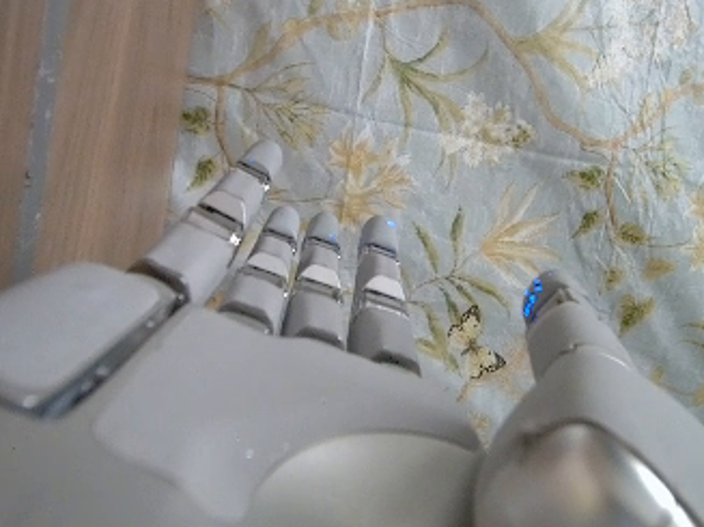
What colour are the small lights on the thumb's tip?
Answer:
Blue
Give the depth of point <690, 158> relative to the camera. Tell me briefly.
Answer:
54.9 cm from the camera.
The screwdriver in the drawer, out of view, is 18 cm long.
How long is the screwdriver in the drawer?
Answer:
18 cm
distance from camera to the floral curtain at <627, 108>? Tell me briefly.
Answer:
I'd say 52.2 cm.
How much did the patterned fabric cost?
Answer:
I can't tell the fabric's price from the photo.
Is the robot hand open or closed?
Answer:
Open
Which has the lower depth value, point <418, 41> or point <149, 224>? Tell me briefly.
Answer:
Pretty sure it's point <149, 224>.
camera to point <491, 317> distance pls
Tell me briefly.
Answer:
It's about 55.4 cm away.
